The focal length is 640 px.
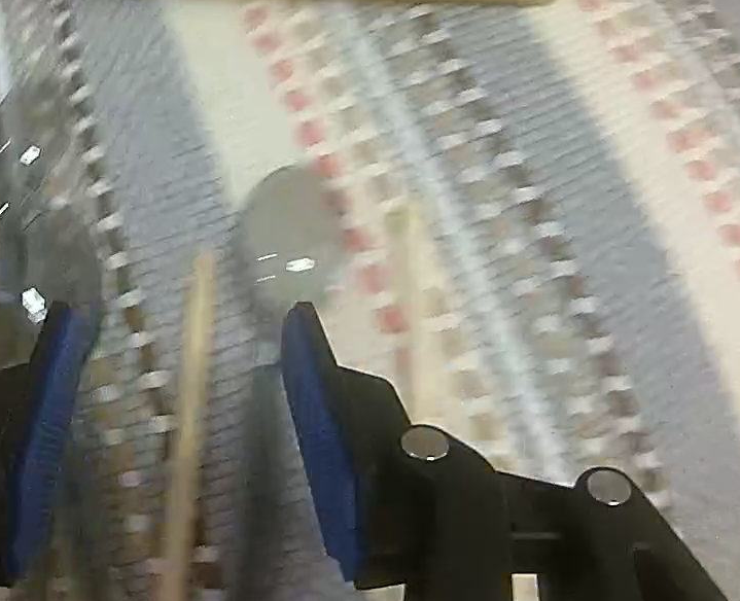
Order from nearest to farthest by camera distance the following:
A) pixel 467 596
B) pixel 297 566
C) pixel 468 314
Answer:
pixel 467 596
pixel 297 566
pixel 468 314

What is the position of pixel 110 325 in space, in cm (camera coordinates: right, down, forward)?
(-7.4, 0.9, 17.3)

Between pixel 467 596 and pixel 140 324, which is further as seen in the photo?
pixel 140 324

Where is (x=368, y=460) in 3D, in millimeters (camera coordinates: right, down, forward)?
(1, 22, 88)

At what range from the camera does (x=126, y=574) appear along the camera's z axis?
15.5 centimetres

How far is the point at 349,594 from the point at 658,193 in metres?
0.153

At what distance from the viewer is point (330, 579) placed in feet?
0.527

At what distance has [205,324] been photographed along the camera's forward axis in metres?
0.176

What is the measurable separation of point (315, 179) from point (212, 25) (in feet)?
0.236

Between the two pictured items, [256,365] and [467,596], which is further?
[256,365]

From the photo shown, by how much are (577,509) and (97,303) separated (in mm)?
145

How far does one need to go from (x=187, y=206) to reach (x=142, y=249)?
0.063 ft

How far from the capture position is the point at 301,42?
20.4cm

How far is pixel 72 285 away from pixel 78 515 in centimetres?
6.9

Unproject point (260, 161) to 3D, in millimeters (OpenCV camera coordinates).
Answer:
(-33, -43, 191)

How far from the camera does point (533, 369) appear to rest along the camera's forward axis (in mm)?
180

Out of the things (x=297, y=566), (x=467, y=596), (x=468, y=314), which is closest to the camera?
(x=467, y=596)

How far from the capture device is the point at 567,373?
18.0 centimetres

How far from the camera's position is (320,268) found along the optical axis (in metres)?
0.183

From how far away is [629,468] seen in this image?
0.572 ft

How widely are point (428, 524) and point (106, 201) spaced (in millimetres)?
150

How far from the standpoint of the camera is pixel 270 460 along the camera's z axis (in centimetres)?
16.8

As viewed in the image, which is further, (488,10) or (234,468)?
(488,10)
